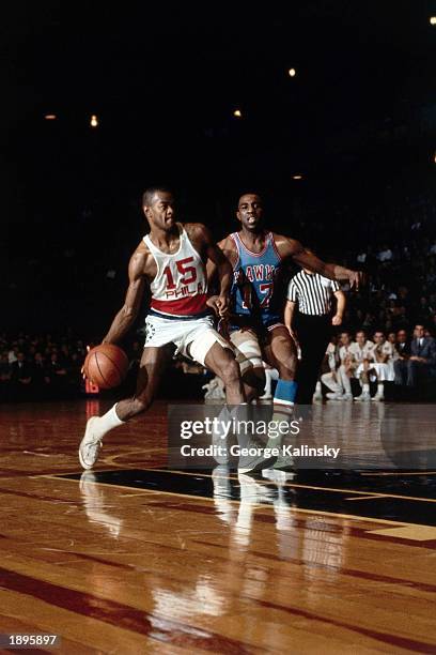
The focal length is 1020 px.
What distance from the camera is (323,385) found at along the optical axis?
20.3 metres

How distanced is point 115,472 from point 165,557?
10.3ft

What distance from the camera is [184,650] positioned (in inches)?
99.8

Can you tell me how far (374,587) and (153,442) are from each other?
20.9 ft

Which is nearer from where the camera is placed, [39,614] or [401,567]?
[39,614]

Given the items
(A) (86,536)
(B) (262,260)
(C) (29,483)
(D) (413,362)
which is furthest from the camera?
(D) (413,362)

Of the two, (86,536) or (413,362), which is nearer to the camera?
(86,536)

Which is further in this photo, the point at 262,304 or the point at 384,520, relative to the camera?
the point at 262,304

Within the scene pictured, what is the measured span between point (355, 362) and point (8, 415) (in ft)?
23.5

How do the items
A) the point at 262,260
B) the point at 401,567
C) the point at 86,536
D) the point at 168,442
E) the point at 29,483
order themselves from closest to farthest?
1. the point at 401,567
2. the point at 86,536
3. the point at 29,483
4. the point at 262,260
5. the point at 168,442

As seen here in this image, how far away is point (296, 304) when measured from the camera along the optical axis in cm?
1070

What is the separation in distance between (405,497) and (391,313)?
15265mm

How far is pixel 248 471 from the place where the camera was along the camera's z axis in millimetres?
6727

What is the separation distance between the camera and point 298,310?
33.3ft

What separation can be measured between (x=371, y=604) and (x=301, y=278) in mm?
7508

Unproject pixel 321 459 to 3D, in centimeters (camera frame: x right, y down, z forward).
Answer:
(78, 100, 772)

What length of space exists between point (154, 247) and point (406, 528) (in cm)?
318

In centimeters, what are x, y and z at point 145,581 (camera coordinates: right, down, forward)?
(-24, 84, 335)

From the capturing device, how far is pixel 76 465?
7.45 metres

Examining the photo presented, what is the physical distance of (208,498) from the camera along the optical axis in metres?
5.54

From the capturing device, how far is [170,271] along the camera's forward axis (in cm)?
696

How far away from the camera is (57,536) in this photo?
4305 millimetres

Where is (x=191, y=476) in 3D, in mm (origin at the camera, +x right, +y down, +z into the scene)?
(-170, 970, 6605)
